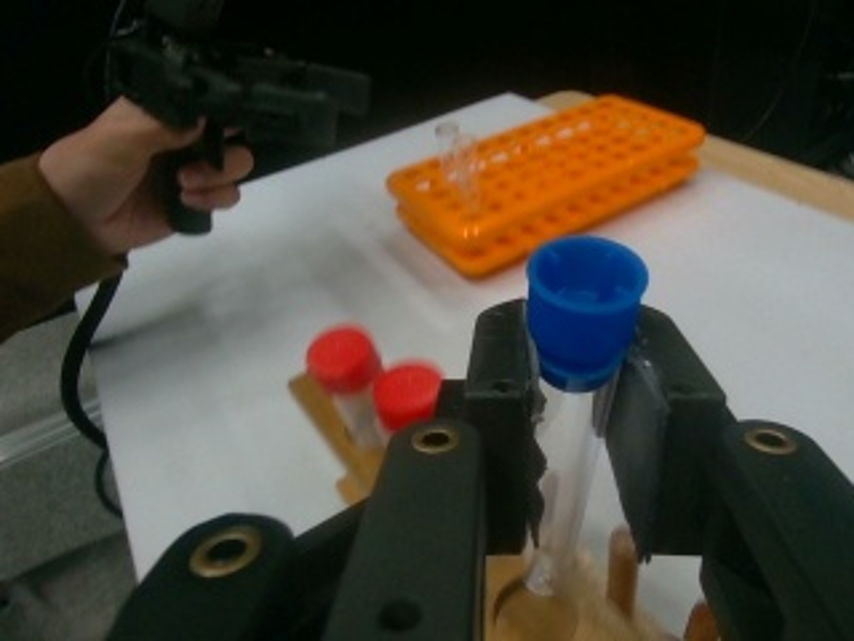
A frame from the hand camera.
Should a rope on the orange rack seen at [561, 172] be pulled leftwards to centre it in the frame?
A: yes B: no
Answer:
A
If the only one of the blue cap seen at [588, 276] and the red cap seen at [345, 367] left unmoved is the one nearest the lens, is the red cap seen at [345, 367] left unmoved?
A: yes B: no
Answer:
B
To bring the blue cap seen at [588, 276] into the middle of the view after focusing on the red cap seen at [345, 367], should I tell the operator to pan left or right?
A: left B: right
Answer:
B
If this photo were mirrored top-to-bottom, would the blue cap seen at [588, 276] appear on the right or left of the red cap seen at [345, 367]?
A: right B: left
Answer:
A
